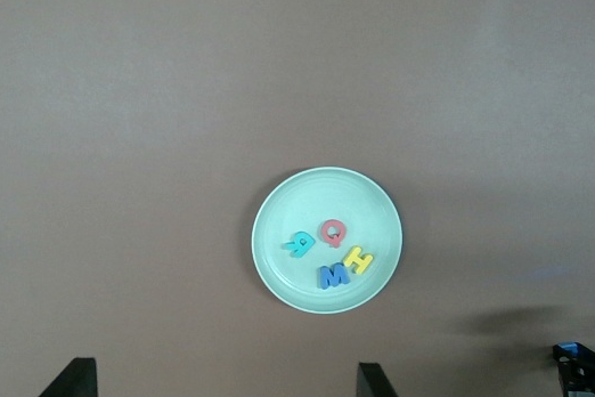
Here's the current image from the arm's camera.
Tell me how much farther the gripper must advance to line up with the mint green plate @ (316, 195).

About 0.435 meters

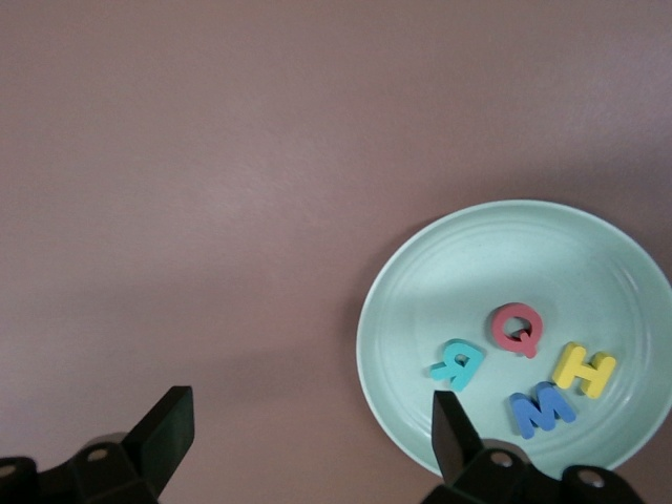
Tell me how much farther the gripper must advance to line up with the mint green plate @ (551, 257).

About 0.107 meters

